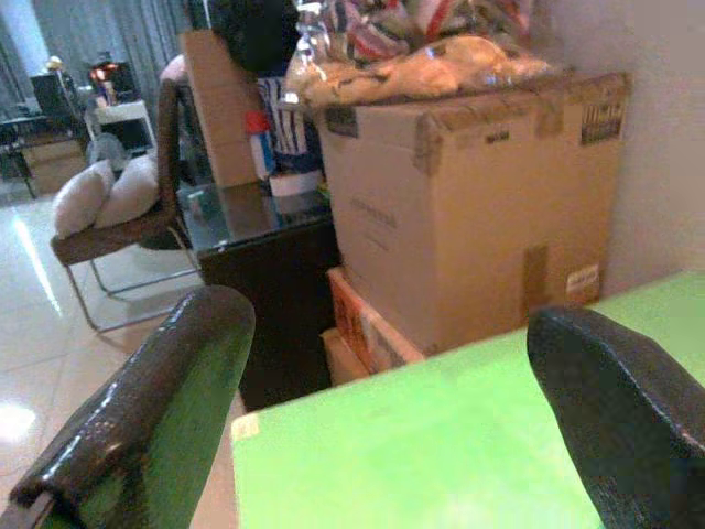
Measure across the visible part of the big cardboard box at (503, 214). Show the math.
True size ~ 44.6 cm
Edge pixels: (337, 236), (612, 201)
Apparent size = sqrt((612 - 337)**2 + (236 - 201)**2) = 277 px
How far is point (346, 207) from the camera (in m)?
0.76
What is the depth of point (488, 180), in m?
0.52
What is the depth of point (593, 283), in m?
0.68
